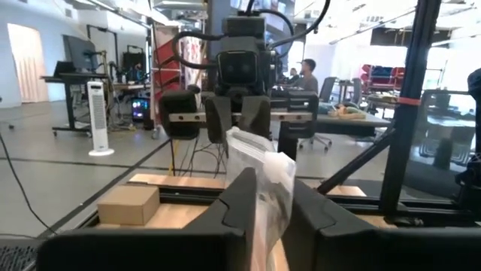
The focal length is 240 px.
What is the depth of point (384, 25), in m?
4.48
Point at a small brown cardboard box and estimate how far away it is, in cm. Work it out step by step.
Location: (128, 206)
Opposite edges: (98, 205), (158, 205)
Apparent size = 158 - 98 = 60 px
True size: about 13.8 cm
Distance = focal length * true size / apparent size = 240 * 13.8 / 60 = 55.2 cm
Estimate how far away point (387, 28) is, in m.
4.54
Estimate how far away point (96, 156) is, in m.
3.23
